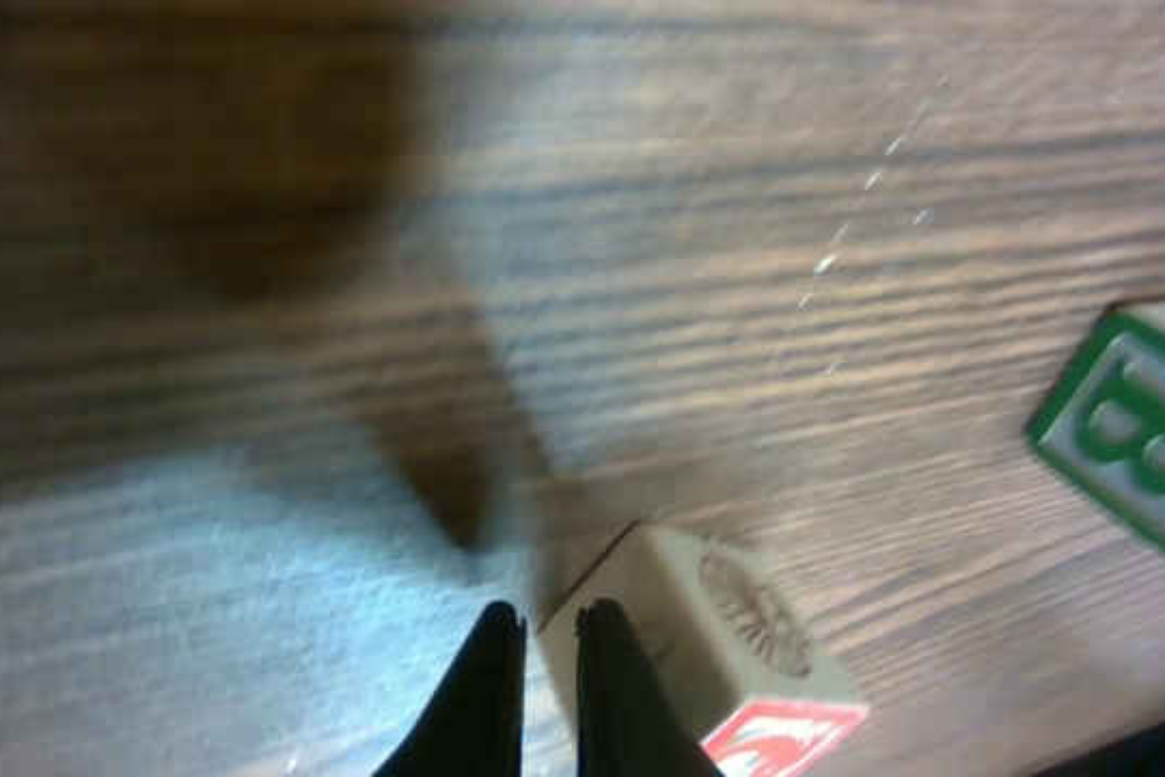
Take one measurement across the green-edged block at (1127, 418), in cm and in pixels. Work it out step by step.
True size ≈ 3.5 cm
Edges: (1127, 307), (1127, 525)
Size in pixels = 525 - 307 = 218 px
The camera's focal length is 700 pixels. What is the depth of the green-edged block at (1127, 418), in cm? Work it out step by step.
Depth = focal length × true size / size in pixels = 700 × 3.5 / 218 = 11.2 cm
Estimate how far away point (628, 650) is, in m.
0.08
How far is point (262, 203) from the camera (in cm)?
6.1
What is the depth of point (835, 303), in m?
0.09
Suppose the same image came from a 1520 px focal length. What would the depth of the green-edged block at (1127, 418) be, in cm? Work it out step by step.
Depth = focal length × true size / size in pixels = 1520 × 3.5 / 218 = 24.4 cm
